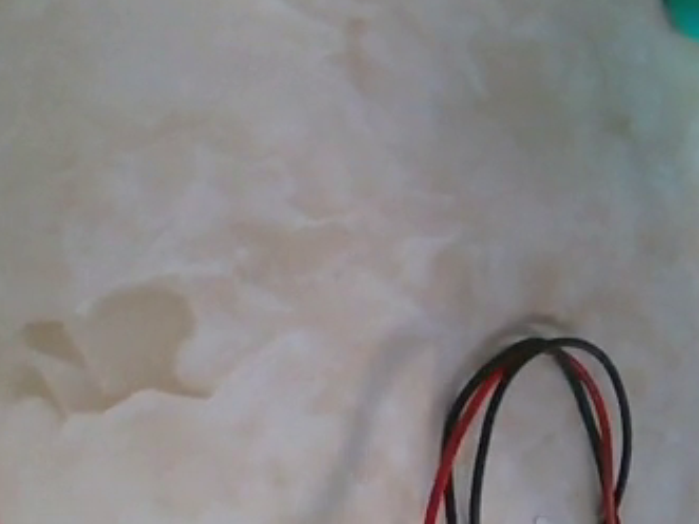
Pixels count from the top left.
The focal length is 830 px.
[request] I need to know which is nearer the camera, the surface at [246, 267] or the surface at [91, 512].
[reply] the surface at [91, 512]
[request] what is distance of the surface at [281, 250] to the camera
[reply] 21.2cm
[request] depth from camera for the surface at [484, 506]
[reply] 25.2cm
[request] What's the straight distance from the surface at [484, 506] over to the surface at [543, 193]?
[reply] 10.6cm
